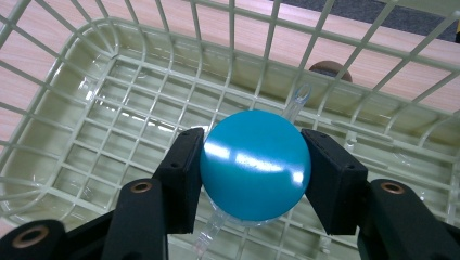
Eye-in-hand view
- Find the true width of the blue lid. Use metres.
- Roughly 0.036 meters
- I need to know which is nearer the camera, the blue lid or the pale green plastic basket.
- The blue lid
